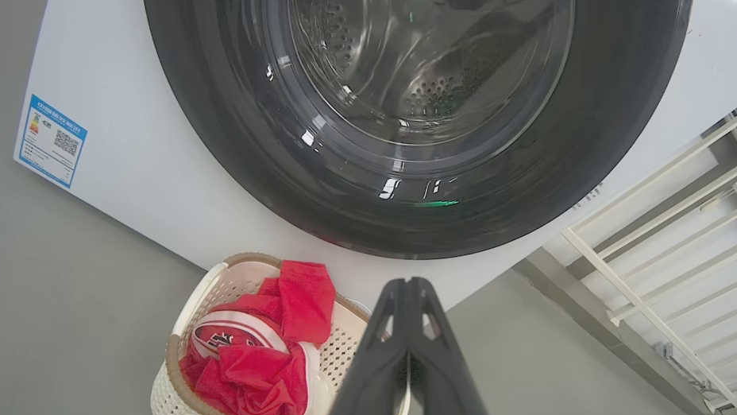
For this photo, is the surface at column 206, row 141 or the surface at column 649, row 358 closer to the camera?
surface at column 206, row 141
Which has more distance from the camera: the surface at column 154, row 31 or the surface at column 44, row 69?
surface at column 44, row 69
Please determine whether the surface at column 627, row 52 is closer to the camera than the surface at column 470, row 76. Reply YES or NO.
YES.
